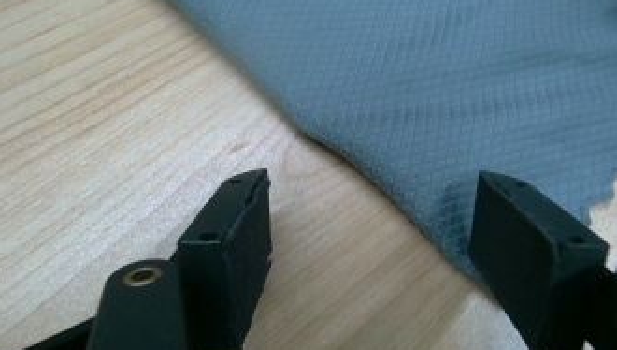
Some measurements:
the surface at (137, 298) depth estimate	6.2 cm
farther from camera (the surface at (133, 25) vs the surface at (25, 292))	The surface at (133, 25)
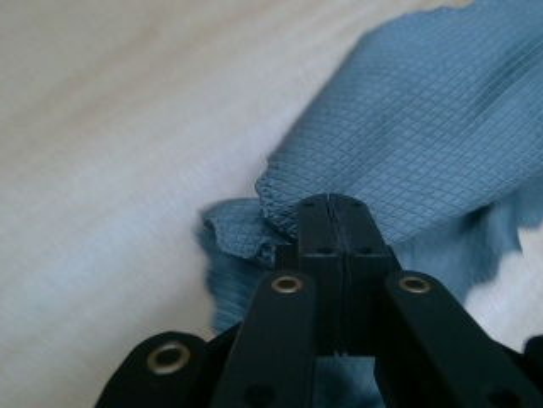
the surface at (314, 181) depth estimate	11.0 cm
farther from camera (the surface at (498, 225) vs the surface at (472, 39))	The surface at (472, 39)
